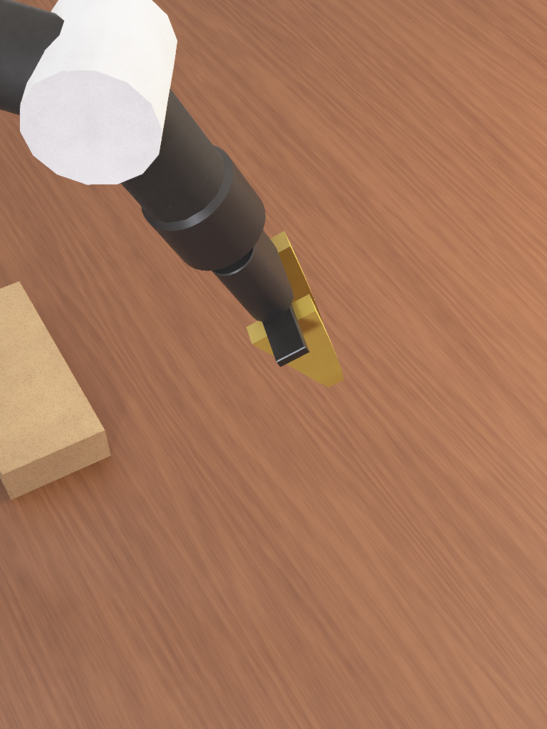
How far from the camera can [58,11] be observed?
1.491 feet

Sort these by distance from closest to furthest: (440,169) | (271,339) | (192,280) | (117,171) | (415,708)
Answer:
(117,171) → (271,339) → (415,708) → (192,280) → (440,169)

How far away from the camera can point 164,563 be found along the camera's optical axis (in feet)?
2.861

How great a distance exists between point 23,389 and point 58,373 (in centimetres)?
3.1

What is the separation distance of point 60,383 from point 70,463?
71mm

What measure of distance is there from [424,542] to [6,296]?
433mm

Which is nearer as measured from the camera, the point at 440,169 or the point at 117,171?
the point at 117,171

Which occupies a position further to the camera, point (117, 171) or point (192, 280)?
point (192, 280)

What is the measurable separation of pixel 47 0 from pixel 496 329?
0.747m

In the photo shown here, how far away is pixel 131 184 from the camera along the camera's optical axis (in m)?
0.484

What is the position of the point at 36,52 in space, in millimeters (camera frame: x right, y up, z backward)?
(-92, 121, -437)

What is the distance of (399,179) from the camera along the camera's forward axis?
1160 millimetres

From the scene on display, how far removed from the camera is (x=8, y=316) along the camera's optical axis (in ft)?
3.280

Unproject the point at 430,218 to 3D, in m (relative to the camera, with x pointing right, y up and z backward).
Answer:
(0.156, 0.144, -1.119)

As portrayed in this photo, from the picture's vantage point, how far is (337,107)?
124.2 centimetres

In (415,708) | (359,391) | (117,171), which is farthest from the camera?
(359,391)

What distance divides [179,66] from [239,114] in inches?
4.67

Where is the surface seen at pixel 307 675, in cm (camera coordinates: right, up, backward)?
(2.4, -22.3, -80.8)

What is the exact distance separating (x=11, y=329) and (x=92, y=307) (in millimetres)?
91

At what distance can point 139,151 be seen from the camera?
446 millimetres

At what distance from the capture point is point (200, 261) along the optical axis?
1.733 ft

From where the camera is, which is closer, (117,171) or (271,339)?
(117,171)

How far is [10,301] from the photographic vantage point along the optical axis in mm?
1012
